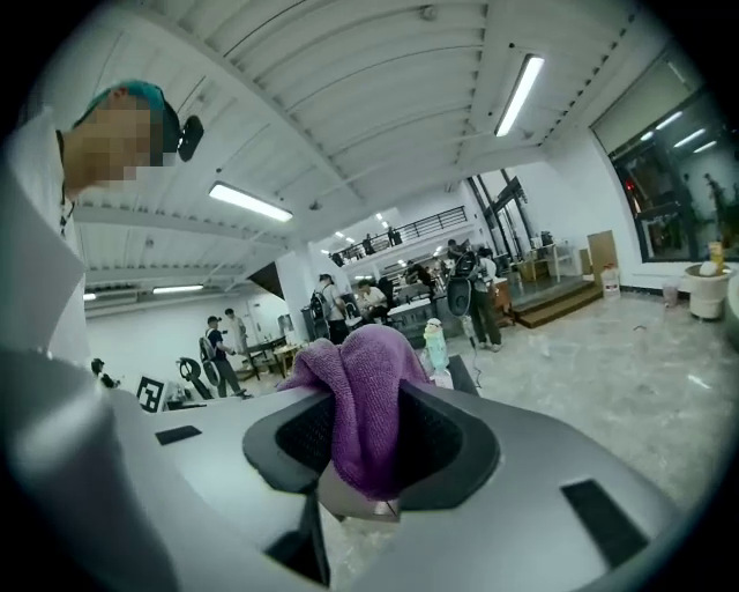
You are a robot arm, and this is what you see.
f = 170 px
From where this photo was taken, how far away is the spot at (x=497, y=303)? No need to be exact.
about 244 centimeters
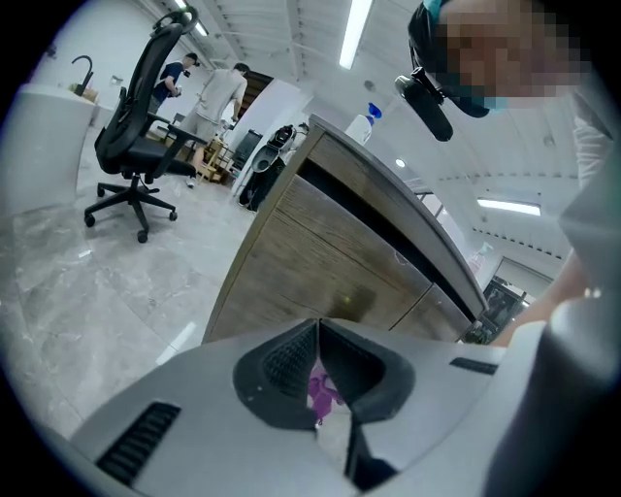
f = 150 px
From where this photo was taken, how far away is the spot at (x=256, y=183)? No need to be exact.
about 211 centimeters
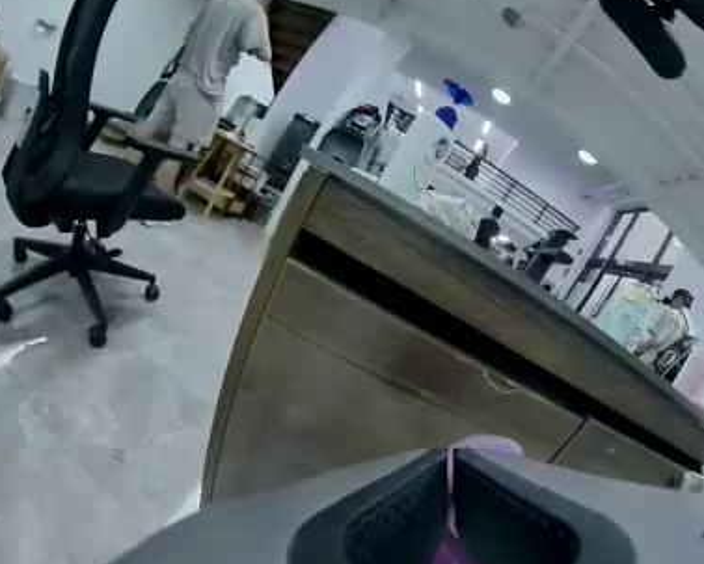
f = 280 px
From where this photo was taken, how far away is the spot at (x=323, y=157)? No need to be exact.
about 24 centimeters
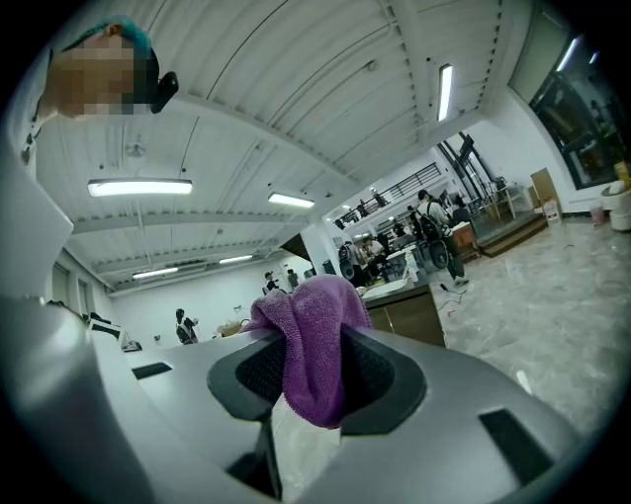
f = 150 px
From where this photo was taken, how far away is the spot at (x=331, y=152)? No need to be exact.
about 233 centimeters
